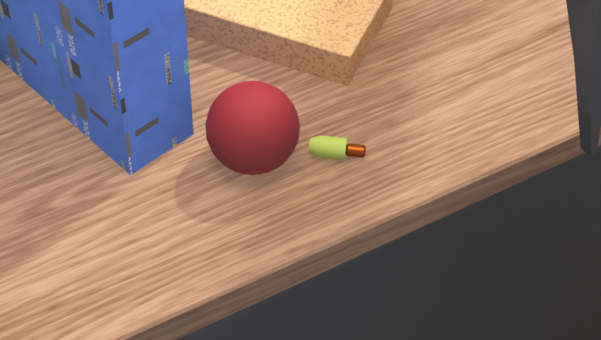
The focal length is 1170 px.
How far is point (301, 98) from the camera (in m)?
0.87
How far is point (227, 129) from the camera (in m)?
0.78
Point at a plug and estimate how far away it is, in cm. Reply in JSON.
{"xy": [334, 148], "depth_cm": 82.2}
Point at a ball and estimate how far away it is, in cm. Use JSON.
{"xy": [252, 127], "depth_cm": 77.5}
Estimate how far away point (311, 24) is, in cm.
88.1
